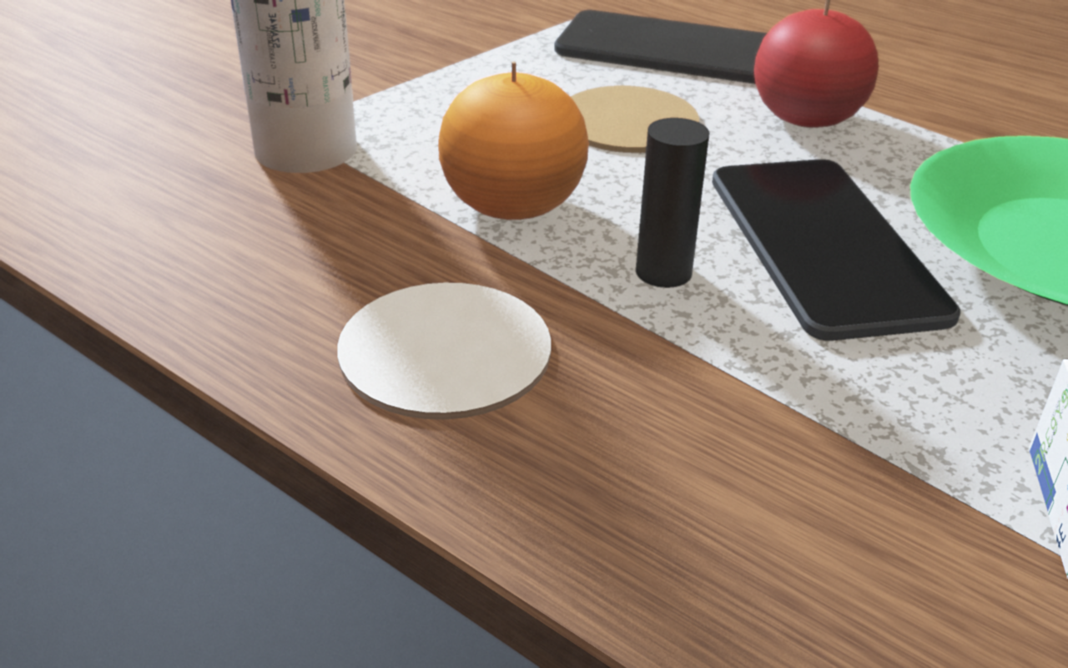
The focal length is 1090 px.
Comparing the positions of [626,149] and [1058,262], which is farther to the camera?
[626,149]

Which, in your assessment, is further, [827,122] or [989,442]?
[827,122]

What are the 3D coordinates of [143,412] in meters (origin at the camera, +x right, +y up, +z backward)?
(-0.520, -0.104, -1.447)

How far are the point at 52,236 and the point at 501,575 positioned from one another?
32.4 centimetres

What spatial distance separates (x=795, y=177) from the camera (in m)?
0.606

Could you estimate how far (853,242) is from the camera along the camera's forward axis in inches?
21.72

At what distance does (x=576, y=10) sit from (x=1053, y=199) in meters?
0.384

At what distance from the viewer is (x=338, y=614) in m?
1.187

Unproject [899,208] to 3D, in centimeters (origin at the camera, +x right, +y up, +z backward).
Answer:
(20.0, 6.9, -59.6)

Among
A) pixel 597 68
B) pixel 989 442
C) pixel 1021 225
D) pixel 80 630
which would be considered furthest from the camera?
pixel 80 630

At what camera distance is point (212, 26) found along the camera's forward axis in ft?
2.599

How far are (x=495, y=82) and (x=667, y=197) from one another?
0.371 ft

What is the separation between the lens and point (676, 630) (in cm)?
36.8

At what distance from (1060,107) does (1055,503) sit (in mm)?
393

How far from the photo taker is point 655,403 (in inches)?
18.19

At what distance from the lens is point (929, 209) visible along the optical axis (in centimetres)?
56.0

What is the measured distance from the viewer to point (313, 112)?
59.8 cm
